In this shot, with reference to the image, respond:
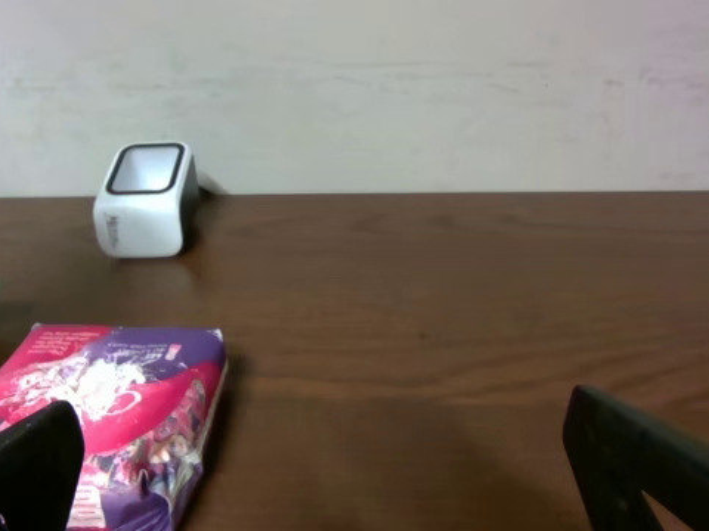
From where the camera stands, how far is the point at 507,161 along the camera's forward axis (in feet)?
1.951

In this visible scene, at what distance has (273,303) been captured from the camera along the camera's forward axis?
1.346ft

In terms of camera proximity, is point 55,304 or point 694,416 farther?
point 55,304

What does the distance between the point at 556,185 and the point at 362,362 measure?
0.393 meters

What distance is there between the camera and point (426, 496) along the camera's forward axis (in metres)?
0.261

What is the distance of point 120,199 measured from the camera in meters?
0.451

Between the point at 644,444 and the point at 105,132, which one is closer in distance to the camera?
the point at 644,444

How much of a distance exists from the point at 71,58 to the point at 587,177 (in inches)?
24.89

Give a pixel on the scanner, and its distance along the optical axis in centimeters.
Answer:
(148, 180), 47.6 centimeters

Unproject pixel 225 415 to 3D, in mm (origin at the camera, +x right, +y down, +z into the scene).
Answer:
(-84, 97, 306)

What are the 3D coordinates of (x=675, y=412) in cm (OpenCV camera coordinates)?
(19.9, 9.1, 31.4)

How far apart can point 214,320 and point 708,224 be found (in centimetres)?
51.3

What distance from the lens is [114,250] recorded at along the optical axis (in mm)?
467

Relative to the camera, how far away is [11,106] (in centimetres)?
55.9

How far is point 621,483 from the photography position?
8.6cm

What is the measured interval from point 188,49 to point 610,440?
57.1 cm

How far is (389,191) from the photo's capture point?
24.21 inches

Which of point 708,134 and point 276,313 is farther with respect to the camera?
point 708,134
